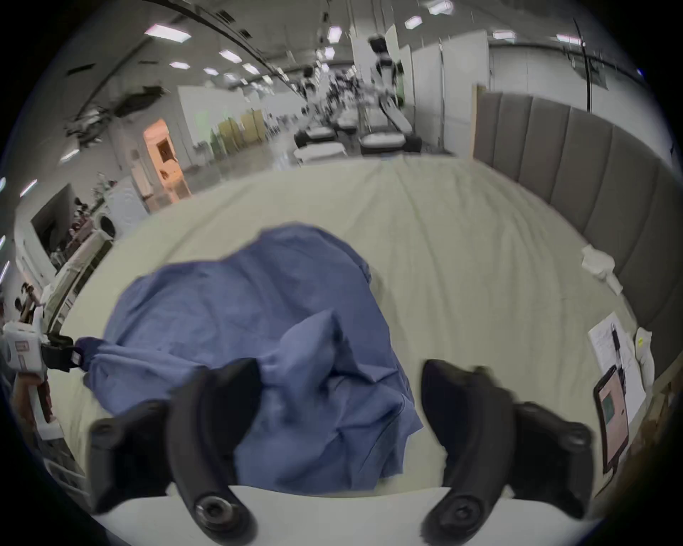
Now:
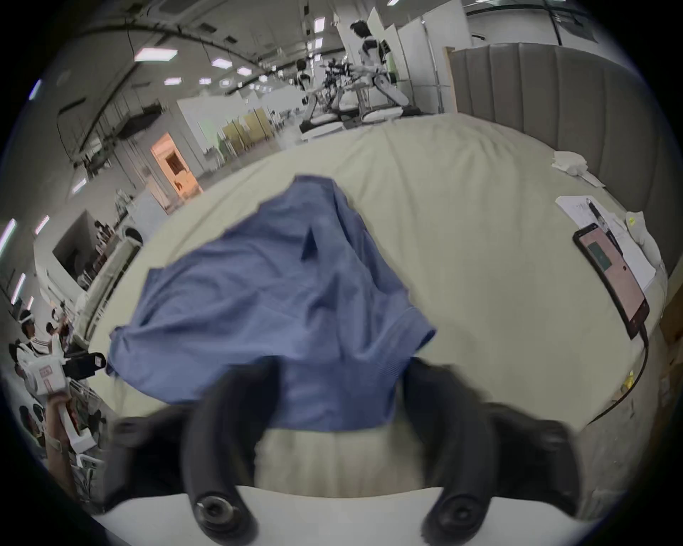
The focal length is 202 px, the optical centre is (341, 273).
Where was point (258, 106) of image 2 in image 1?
[257, 106]
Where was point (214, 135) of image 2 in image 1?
[208, 129]
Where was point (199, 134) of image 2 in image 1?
[193, 125]
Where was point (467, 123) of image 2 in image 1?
[490, 180]
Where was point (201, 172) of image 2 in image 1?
[188, 165]
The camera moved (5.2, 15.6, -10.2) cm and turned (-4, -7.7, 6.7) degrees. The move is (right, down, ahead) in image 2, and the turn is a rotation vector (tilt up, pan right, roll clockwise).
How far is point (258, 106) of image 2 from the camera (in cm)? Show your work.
In image 1: (257, 106)
Lens distortion: too large to triangulate
Depth ~ 514.7 cm
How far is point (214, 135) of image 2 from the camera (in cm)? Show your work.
In image 1: (208, 129)
Lens distortion: too large to triangulate
Depth ~ 520.8 cm
